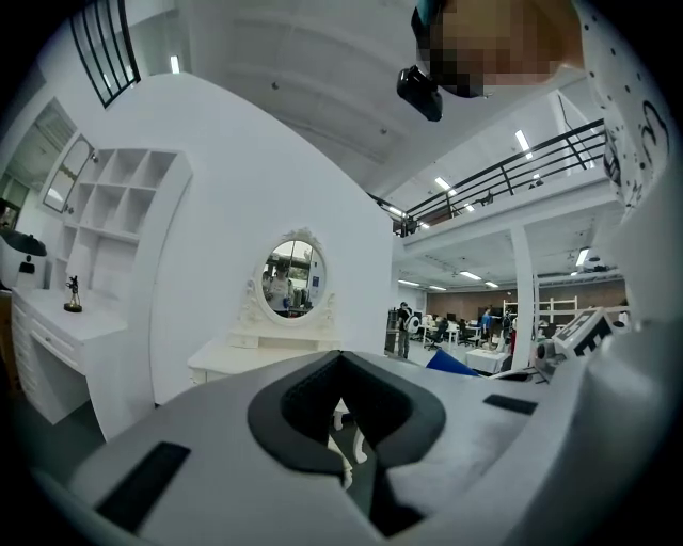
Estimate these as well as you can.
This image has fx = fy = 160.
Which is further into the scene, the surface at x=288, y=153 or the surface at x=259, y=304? The surface at x=288, y=153.
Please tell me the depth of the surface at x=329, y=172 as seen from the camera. Approximately 4.5 ft.
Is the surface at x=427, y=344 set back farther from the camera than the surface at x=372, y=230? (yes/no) Yes.
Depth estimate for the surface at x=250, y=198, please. Approximately 3.4 ft.
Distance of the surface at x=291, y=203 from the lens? Approximately 3.8 ft.
